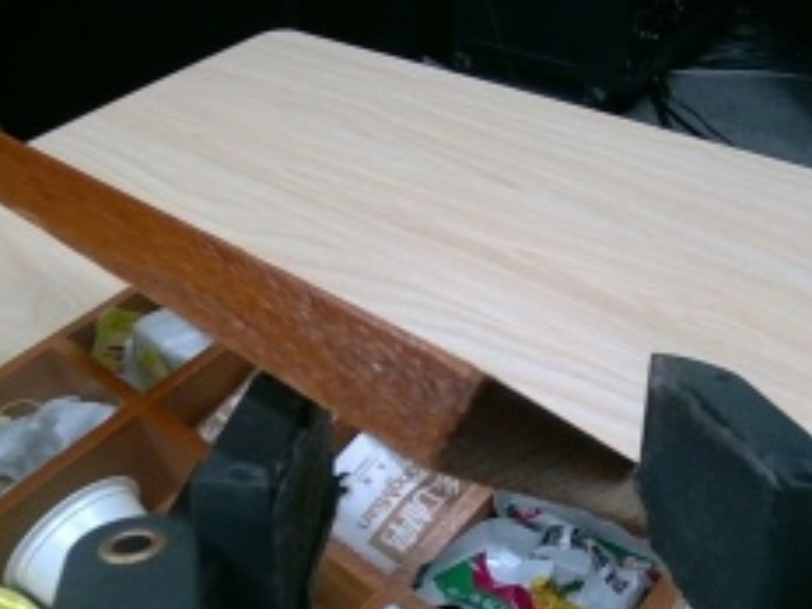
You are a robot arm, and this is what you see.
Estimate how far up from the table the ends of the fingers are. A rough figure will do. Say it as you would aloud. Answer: one hundred sixty-nine millimetres
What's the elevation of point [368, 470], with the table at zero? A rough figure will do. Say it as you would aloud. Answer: forty-three millimetres
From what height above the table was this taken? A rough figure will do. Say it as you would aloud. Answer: two hundred fifty-four millimetres
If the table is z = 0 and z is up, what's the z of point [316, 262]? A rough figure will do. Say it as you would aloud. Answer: zero millimetres
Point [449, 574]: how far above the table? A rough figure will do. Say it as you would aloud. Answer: forty-eight millimetres
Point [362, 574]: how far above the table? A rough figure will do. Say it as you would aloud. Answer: fifty-one millimetres
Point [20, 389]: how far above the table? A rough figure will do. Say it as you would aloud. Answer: forty-two millimetres
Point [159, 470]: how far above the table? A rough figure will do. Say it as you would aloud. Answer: twenty-four millimetres
